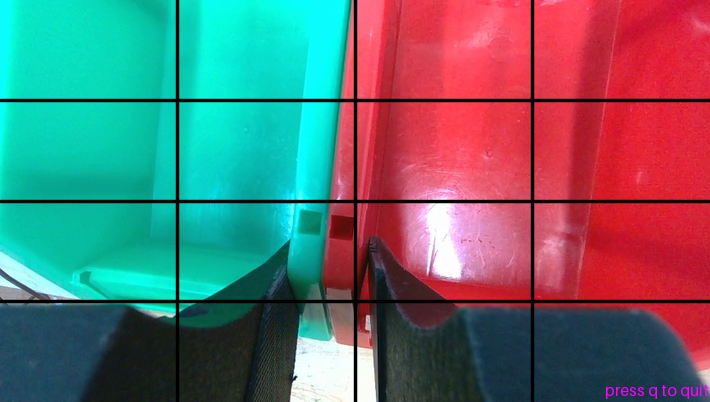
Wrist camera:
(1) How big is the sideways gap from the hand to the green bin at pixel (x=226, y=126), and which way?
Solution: left 60 mm
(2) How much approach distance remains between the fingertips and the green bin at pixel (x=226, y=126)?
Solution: approximately 70 mm
